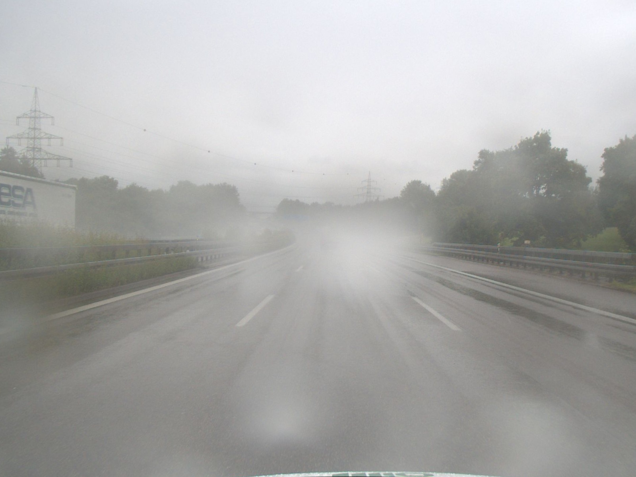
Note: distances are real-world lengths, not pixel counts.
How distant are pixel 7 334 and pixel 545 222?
48312 mm

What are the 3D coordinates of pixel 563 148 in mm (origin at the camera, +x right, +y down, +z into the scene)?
(19890, -6965, 51072)

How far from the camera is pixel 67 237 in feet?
62.7

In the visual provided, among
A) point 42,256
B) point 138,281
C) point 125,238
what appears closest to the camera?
point 42,256

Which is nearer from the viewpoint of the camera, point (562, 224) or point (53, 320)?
point (53, 320)

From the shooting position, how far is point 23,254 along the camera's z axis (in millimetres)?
14344

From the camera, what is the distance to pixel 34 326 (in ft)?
36.9

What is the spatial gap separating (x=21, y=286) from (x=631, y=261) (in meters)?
20.3

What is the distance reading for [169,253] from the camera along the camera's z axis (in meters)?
26.6

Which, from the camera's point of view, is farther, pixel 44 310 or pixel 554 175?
pixel 554 175

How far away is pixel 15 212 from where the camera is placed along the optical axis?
31104mm

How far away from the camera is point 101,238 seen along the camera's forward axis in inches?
931

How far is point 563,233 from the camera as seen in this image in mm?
51396

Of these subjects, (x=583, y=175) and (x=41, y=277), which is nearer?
(x=41, y=277)

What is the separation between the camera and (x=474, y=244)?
201 feet

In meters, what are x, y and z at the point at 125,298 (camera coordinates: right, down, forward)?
(-4.77, 1.42, 16.17)

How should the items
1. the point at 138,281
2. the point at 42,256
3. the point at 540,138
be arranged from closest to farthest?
the point at 42,256
the point at 138,281
the point at 540,138

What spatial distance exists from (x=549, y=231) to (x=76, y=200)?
120 feet

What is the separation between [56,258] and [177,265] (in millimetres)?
10826

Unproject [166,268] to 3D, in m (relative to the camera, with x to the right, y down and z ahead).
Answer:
(-5.73, 1.07, 24.71)

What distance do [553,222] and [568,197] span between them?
291 cm

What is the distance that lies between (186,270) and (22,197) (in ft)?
34.2

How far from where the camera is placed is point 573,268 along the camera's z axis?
26864mm
